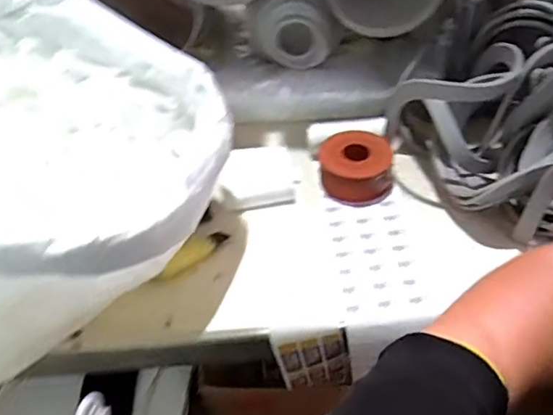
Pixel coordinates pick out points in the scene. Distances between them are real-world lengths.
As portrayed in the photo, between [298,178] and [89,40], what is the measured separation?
30.6 cm

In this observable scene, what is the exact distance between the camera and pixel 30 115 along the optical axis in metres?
0.64

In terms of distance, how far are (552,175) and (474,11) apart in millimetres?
262

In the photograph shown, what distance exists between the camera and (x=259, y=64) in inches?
34.59

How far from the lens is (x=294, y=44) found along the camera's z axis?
32.66 inches

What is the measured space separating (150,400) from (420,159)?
1.708ft

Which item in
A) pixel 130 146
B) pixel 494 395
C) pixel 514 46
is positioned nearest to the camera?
pixel 494 395

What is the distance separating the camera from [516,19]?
0.69 m

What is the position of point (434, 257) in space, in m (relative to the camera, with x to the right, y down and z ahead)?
(0.190, 0.060, 0.639)

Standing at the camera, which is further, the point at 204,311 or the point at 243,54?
the point at 243,54

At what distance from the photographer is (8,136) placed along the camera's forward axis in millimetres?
625

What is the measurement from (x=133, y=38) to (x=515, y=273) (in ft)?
1.64

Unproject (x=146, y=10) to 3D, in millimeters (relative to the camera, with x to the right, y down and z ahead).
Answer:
(-205, -316, 939)

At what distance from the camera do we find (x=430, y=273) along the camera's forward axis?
0.62 m

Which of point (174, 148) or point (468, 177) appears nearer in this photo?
point (174, 148)

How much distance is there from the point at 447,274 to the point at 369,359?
0.13m

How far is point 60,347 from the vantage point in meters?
0.61

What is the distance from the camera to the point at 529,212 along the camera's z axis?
0.61m

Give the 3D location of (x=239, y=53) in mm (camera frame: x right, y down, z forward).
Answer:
(-56, -248, 921)

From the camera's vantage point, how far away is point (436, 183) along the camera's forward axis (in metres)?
0.73

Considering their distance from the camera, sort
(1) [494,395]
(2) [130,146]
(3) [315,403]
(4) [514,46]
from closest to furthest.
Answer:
(1) [494,395] < (2) [130,146] < (4) [514,46] < (3) [315,403]

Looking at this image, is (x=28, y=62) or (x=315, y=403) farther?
(x=315, y=403)

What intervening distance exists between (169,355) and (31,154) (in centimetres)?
26.0
